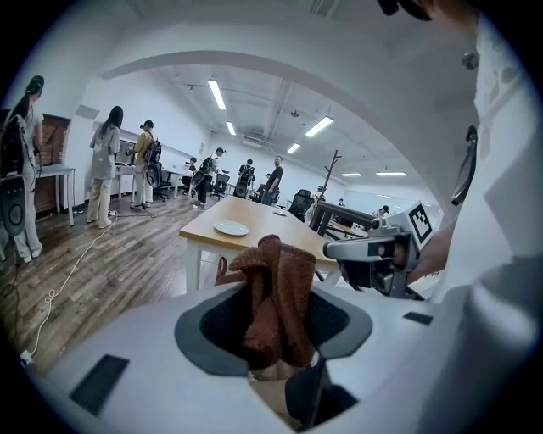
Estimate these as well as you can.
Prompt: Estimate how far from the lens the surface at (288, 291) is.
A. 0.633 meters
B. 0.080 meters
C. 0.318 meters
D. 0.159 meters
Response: B

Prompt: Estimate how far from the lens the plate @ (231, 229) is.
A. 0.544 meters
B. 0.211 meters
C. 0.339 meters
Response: A

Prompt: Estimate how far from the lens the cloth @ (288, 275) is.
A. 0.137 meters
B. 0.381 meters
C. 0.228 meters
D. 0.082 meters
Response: D

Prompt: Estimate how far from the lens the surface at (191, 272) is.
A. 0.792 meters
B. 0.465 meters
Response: B

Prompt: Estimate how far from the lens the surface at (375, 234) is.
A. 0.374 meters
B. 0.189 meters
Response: B

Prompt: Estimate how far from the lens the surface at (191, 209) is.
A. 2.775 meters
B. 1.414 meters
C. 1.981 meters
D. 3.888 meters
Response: A

